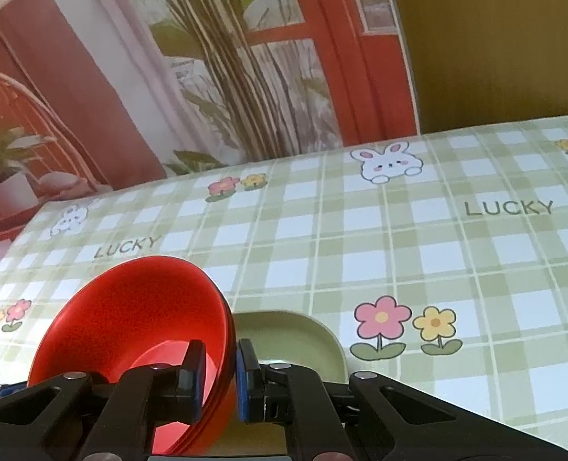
Q: Where in the image do you see a pale green plate, and how far from the camera (in cm)?
A: [289, 336], 26.9 centimetres
